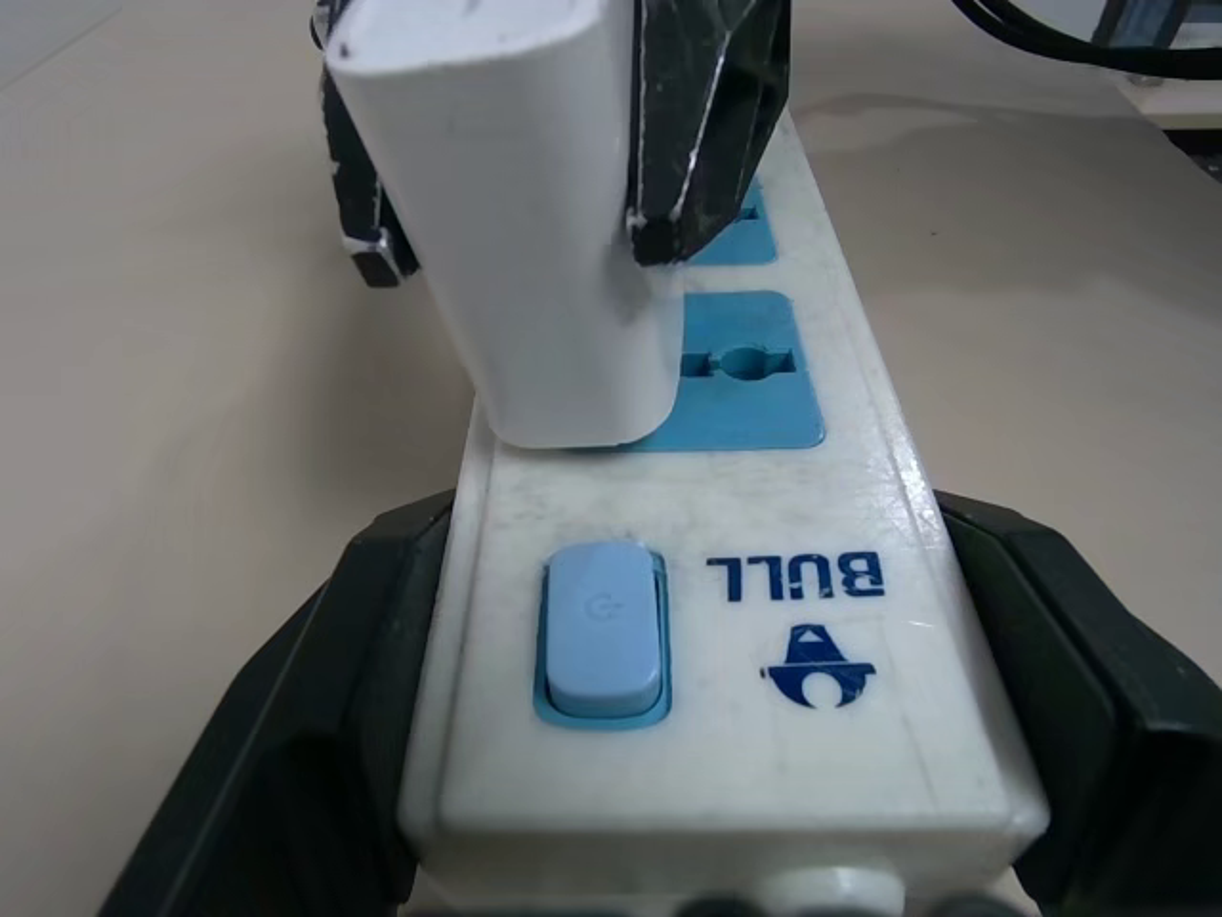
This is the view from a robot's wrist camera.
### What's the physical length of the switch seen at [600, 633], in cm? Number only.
1.8

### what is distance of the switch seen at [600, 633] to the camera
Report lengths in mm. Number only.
72

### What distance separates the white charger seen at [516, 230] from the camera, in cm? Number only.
6.4

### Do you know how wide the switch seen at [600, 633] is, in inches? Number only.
0.4

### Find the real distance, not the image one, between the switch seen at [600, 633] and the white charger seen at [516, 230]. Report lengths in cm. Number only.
3.8

